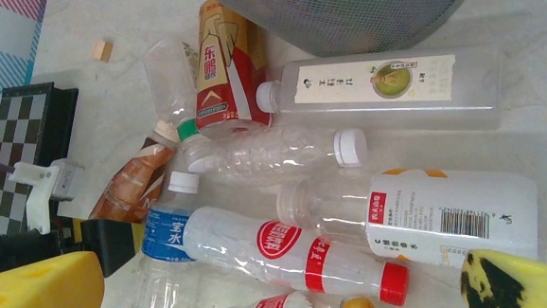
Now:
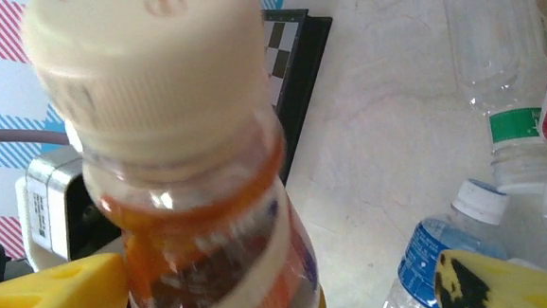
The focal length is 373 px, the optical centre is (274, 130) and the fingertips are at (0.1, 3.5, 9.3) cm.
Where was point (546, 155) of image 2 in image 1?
[205, 142]
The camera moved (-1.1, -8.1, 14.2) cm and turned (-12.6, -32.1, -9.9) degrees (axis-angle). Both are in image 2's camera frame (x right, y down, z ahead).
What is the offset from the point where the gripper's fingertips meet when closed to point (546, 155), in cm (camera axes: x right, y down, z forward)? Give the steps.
Same point in image 1: (205, 142)
Lens distortion: small
Without the rotation = (205, 142) rotated by (12.6, 32.1, 9.9) degrees = (429, 62)
Parallax in x = 429 - 546 = -117 px
Pixels from centre = 429 - 274 = 155 px
Depth = (focal length * move right - pixels from centre * move ahead) / parallax = (373 * (-1.1) - 155 * 14.2) / (-117) = (-410.3 - 2201) / (-117) = -2611.3 / (-117) = 22.3 cm
Right of the camera ≈ 16.5 cm
Down from the camera ≈ 1.6 cm
From the fingertips = (right, down, depth) - fingertips = (16.5, 1.6, 22.3) - (0.1, 3.5, 9.3) = (16.4, -1.9, 13.0) cm
Between the fingers? no
